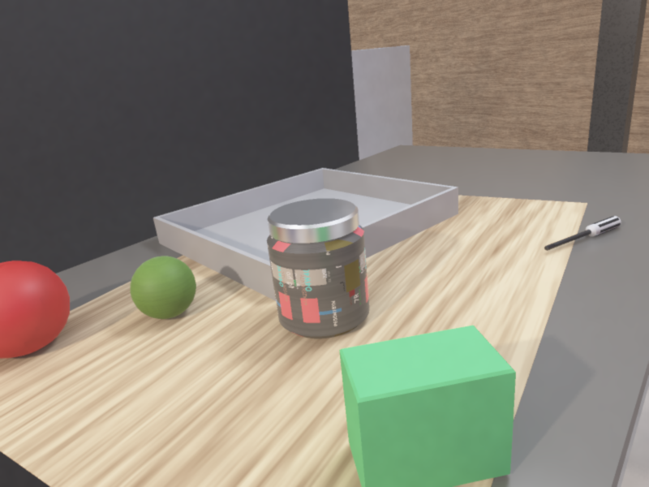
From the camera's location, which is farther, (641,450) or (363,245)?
(641,450)

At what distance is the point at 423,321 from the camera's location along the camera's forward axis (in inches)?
15.17

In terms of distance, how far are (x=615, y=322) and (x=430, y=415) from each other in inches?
8.75

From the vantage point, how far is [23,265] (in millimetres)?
387

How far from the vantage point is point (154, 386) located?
34.0 cm

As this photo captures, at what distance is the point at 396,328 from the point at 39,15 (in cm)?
62.0

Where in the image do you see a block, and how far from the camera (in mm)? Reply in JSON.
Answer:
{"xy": [428, 409], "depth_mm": 217}

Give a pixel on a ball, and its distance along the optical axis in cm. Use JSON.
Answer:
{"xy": [163, 287], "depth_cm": 40.3}

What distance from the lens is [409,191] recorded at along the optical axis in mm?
666

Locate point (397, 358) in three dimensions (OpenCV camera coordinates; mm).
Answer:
(36, 57, 235)

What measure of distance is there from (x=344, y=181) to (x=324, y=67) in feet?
1.419

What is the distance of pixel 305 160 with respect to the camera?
107.0 cm

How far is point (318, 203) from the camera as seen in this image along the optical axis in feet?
1.282

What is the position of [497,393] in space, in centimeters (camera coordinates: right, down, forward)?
(8.1, 7.0, 22.1)

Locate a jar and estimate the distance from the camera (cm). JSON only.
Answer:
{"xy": [318, 267], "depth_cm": 34.8}

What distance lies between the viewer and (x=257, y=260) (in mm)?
447

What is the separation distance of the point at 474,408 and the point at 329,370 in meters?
0.134

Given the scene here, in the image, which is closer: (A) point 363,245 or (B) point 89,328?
(A) point 363,245

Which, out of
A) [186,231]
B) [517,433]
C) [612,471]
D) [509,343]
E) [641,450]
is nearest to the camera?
[612,471]

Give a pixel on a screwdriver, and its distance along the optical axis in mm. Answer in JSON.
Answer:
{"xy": [590, 231], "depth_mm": 504}

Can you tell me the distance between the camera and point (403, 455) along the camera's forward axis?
225 mm
